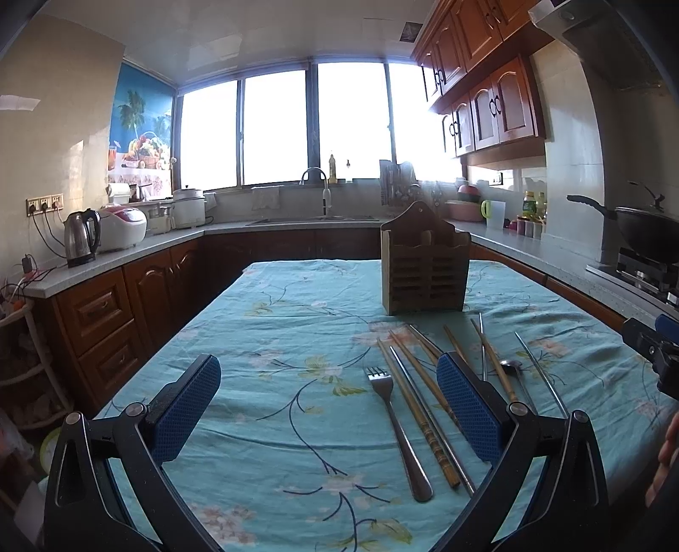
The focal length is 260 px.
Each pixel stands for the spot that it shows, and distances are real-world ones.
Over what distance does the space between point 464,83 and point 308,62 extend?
141.4cm

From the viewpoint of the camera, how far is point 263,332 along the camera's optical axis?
1.230ft

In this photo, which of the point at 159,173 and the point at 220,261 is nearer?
the point at 220,261

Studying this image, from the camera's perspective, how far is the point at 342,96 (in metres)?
1.863

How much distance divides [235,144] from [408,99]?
1.578 m

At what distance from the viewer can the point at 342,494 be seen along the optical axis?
13.7 cm

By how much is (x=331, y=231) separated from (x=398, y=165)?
0.762 metres

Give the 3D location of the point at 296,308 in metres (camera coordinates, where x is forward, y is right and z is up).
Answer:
(0.459, -0.055, -0.052)

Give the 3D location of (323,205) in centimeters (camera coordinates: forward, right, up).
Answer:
(192.2, -2.6, 54.9)

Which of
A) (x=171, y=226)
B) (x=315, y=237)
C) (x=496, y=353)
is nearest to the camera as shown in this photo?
(x=496, y=353)

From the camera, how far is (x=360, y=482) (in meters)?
0.146

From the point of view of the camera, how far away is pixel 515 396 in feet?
0.654

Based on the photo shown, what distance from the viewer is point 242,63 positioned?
5.553ft

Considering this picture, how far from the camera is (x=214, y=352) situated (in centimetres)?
31.8

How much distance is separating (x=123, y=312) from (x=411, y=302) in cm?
105.0

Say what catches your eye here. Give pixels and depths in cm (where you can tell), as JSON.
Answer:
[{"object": "metal fork", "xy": [396, 425], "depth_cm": 19.8}, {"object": "kettle", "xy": [80, 238]}, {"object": "teal floral tablecloth", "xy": [276, 340], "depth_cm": 35.1}, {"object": "wooden utensil holder", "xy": [425, 263], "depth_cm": 39.6}]

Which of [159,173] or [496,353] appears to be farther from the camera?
[159,173]

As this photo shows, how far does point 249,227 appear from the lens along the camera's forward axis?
1473 mm
